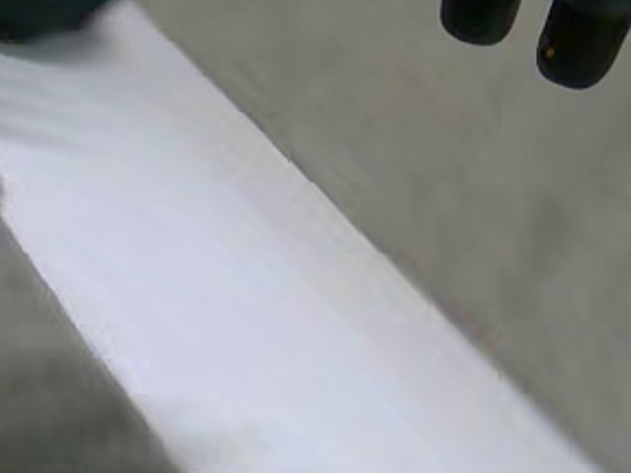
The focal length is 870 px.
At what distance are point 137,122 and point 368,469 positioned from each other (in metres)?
0.291

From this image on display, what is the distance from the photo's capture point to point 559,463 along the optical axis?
0.597 m

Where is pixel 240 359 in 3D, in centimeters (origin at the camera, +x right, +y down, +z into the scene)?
(-3.5, 5.7, 39.8)

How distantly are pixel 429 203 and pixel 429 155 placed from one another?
0.039 metres

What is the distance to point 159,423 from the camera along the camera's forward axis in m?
0.314

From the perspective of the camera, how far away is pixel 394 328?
1.940 ft

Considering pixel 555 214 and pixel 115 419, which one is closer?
pixel 115 419

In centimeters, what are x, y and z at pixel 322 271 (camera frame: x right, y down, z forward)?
(0.3, 2.4, 58.1)

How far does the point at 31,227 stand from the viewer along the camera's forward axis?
1.198 ft

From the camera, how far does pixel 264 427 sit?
1.186ft

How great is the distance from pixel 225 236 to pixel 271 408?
0.515 ft

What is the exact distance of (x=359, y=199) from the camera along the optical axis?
75.1 cm

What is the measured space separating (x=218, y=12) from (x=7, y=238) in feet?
1.776

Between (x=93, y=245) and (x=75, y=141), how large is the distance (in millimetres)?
107

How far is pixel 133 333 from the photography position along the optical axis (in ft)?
1.155

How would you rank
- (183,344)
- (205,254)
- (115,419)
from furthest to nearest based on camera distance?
(205,254) > (183,344) > (115,419)

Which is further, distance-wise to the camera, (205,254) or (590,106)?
(590,106)

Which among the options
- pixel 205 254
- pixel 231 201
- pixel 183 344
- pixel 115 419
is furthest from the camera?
pixel 231 201

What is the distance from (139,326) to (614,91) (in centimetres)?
43.8

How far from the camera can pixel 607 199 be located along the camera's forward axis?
2.147 feet

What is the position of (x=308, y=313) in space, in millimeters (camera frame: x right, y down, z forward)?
(-5, 45, 502)

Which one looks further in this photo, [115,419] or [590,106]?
[590,106]

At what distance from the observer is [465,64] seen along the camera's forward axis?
2.348 ft
